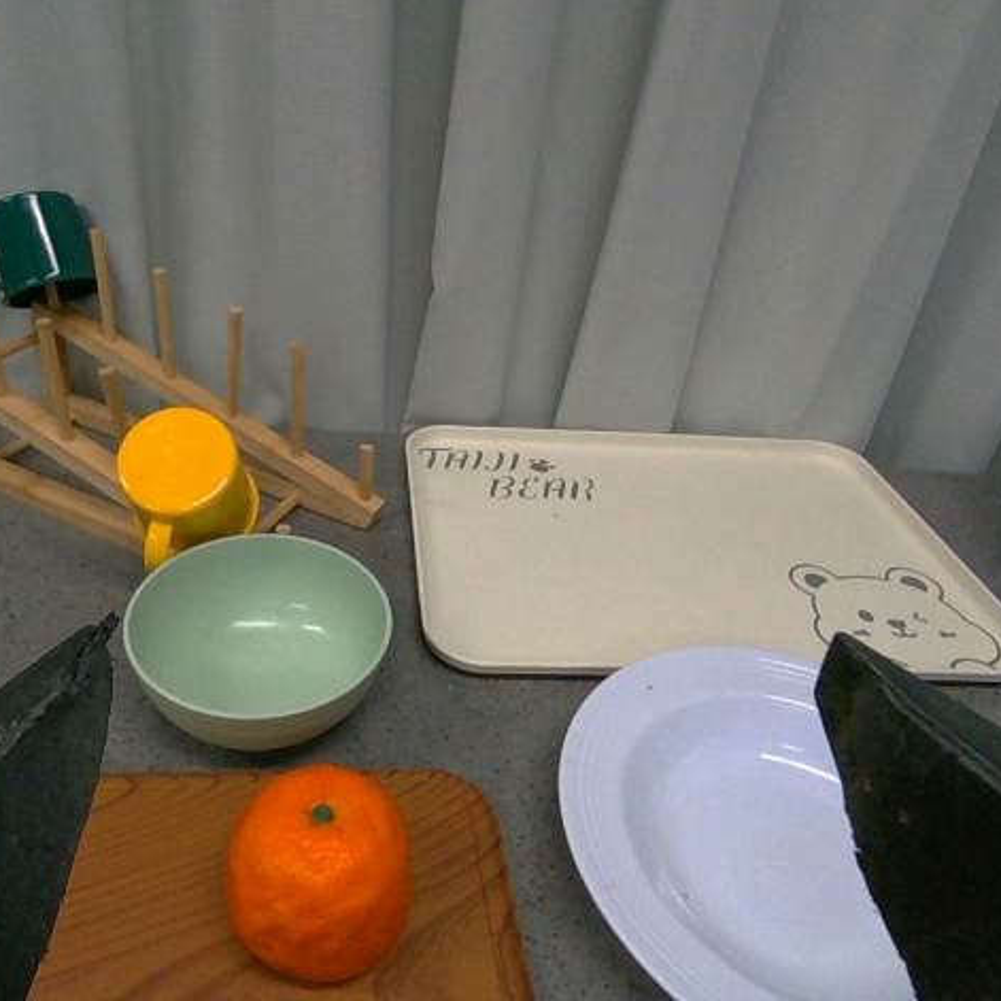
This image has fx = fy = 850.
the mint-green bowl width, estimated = 133 mm.
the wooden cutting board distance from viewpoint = 345 mm.
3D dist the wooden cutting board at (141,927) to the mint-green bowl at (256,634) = 177 mm.
